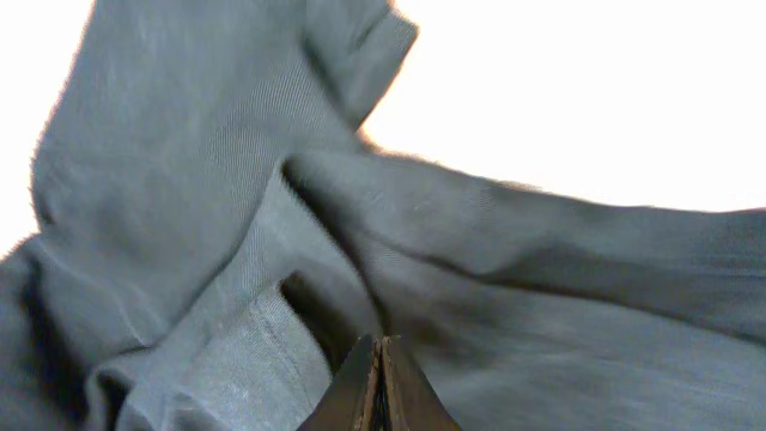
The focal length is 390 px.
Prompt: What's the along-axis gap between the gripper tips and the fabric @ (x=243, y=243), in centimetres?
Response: About 7.5 centimeters.

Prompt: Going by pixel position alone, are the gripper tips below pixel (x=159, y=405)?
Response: No.

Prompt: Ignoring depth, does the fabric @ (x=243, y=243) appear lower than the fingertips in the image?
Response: No.

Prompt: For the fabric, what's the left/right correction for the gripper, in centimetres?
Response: 5.9 centimeters left.

